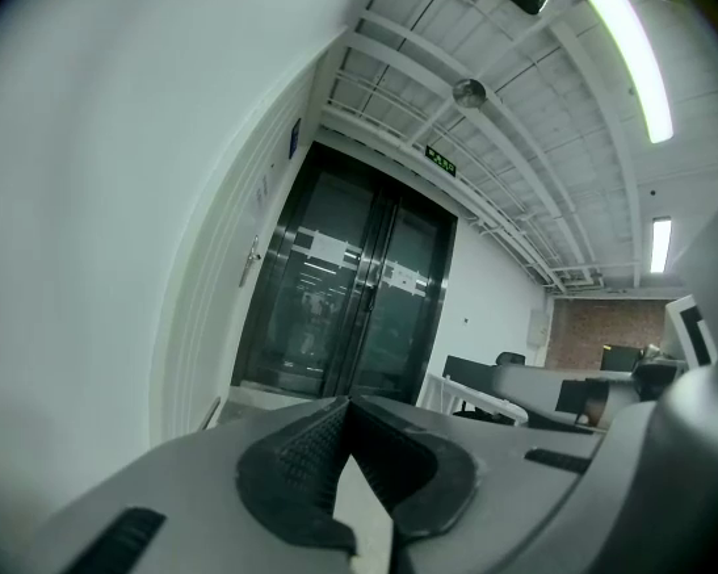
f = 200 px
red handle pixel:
not in this picture
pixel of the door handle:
(251, 260)
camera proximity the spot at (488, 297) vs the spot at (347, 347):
the spot at (347, 347)
